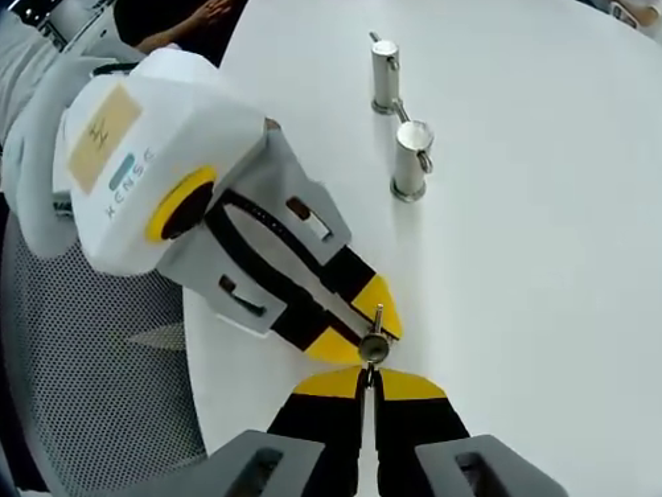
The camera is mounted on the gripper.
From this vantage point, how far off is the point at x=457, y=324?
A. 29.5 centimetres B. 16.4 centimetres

B. 16.4 centimetres

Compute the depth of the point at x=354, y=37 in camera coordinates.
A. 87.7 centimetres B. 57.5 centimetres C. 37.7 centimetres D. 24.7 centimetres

D. 24.7 centimetres

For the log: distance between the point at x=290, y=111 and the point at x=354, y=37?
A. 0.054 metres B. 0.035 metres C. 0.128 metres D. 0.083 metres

C. 0.128 metres

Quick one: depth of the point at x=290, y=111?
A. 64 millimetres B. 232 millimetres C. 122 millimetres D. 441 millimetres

B. 232 millimetres

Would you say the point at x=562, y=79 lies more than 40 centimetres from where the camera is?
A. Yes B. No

B. No

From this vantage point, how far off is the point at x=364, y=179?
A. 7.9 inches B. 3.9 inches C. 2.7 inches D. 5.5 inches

A. 7.9 inches

